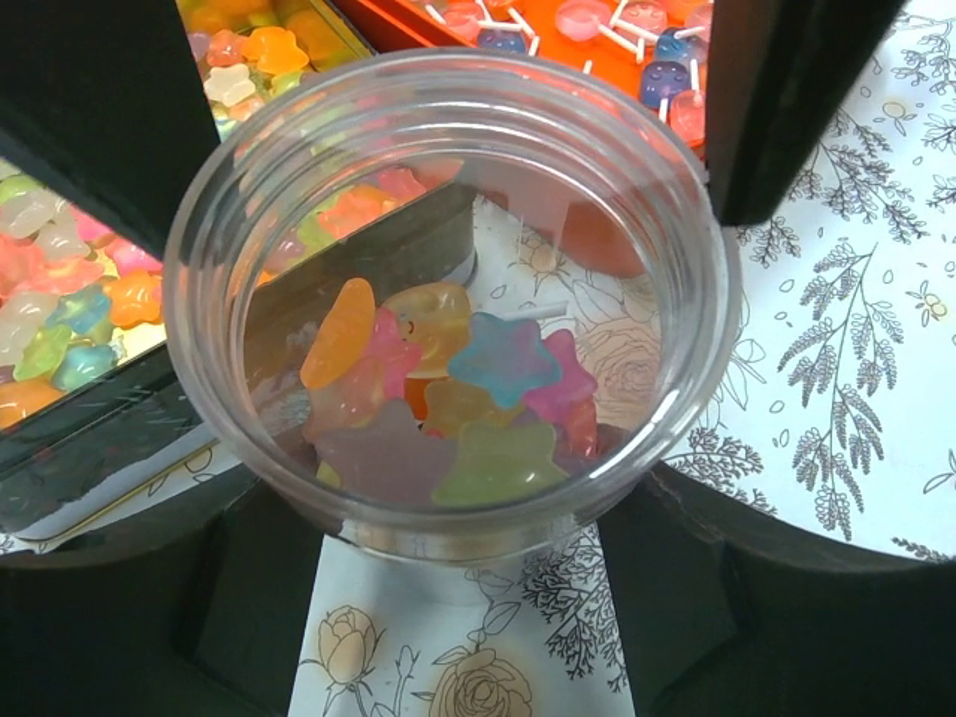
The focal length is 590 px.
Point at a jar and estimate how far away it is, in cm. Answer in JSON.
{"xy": [589, 235], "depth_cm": 9.6}
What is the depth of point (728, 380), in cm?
19.0
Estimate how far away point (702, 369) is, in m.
0.066
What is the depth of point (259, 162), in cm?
7.8
